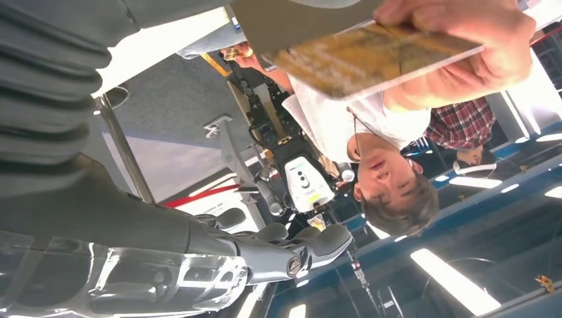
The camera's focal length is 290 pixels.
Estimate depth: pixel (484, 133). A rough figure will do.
6 feet or so.

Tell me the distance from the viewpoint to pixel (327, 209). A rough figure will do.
Looks like 7 feet.

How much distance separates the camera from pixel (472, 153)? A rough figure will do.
Looks like 6 feet.

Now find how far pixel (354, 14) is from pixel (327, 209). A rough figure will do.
Roughly 6 feet in a straight line.

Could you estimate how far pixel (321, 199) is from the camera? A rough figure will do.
Roughly 7 feet.

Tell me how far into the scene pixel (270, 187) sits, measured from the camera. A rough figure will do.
Roughly 7 feet from the viewpoint.

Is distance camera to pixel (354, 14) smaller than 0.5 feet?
No

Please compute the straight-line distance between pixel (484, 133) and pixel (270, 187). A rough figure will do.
Somewhere around 5 feet.

